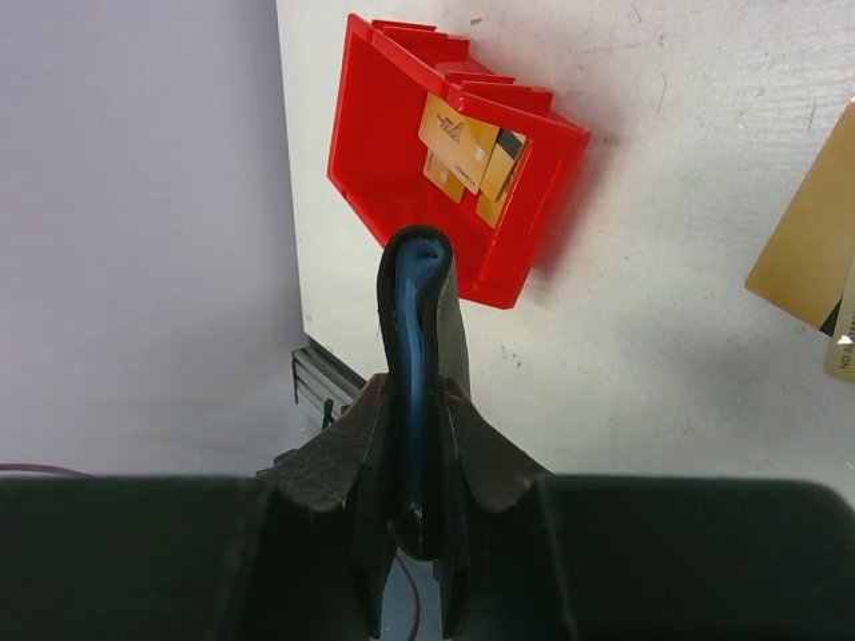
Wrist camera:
Can you confirm the red bin at (x=396, y=60) lies to the right of the end effector? Write 1 for yes and 0 for no. -> 0
What depth would a depth sensor at the camera report for the red bin at (x=396, y=60), in cm? Roughly is fine. Reply in plain English. -> Looking through the camera, the red bin at (x=396, y=60) is about 30 cm away.
